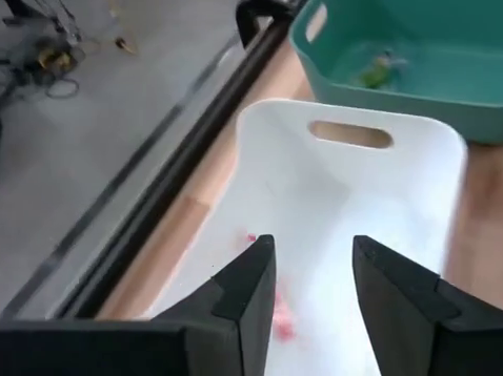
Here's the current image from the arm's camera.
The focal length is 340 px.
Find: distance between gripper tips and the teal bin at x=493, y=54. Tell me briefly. Close to 312 mm.
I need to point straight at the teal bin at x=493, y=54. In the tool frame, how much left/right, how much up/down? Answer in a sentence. The gripper should go 184 mm to the right and 67 mm up.
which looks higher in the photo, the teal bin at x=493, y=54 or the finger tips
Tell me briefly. The teal bin at x=493, y=54 is higher in the photo.
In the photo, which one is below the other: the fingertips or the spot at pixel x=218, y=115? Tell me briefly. The fingertips appear below the spot at pixel x=218, y=115 in the photo.
